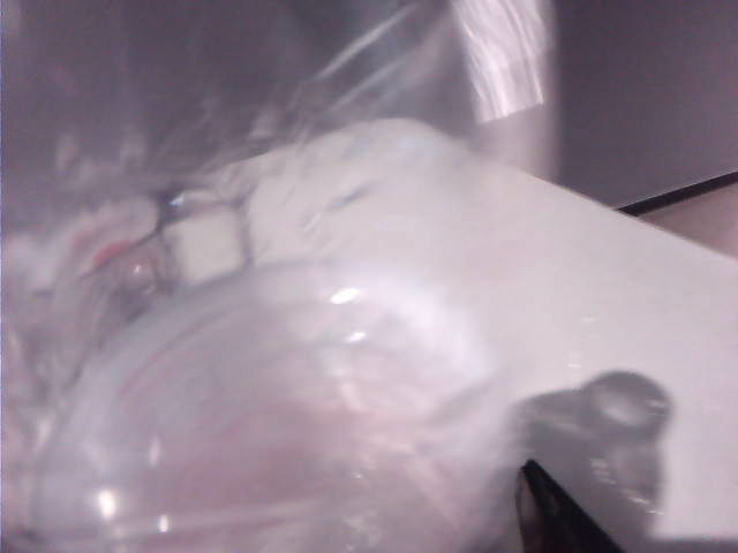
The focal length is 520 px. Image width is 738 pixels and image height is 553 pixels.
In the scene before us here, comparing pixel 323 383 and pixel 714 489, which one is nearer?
pixel 714 489

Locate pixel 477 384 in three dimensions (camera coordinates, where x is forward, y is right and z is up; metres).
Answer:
(0.243, 0.047, -0.051)

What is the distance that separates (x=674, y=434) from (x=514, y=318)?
9.0 centimetres

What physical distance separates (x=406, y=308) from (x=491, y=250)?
0.249 ft

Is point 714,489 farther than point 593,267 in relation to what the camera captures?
No

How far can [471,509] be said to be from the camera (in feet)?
0.64

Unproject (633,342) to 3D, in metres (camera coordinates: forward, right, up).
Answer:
(0.256, 0.125, -0.033)

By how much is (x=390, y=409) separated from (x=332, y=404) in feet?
0.09

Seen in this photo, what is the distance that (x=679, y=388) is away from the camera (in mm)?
232

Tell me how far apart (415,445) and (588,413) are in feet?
0.25

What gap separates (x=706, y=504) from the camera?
0.621 ft

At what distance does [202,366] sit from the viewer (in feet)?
0.86

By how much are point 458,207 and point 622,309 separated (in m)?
0.14

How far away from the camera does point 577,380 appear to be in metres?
0.24

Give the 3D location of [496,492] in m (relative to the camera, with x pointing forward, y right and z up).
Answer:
(0.199, 0.046, -0.082)

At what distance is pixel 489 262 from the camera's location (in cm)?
31.9

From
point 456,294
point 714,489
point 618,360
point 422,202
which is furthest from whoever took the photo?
point 422,202

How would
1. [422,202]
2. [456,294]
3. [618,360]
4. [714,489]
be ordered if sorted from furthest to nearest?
1. [422,202]
2. [456,294]
3. [618,360]
4. [714,489]

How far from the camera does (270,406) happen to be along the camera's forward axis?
9.36 inches

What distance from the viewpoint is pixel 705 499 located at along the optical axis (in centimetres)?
19.0

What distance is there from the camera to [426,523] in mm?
192

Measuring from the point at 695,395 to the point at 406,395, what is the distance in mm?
125
